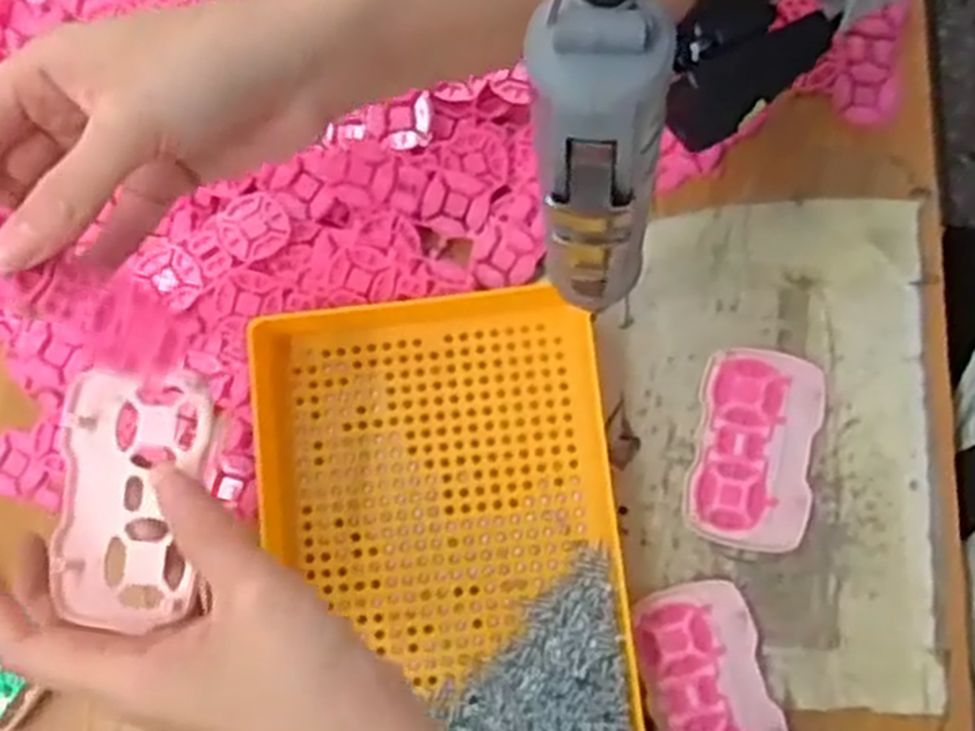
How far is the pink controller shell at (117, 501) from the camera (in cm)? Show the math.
Edges: (142, 376), (118, 633)
True span ≈ 8.8 cm
Apparent span = sqrt((142 - 118)^2 + (633 - 376)^2) = 258 px
Focal length ≈ 1010 px
Distance = focal length * true span / apparent span = 1010 * 8.8 / 258 = 34.4 cm
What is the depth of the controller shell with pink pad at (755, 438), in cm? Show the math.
Edges: (772, 350), (740, 550)
True span ≈ 9.0 cm
Apparent span = sqrt((772 - 740)^2 + (550 - 350)^2) = 203 px
Distance = focal length * true span / apparent span = 1010 * 9.0 / 203 = 44.8 cm
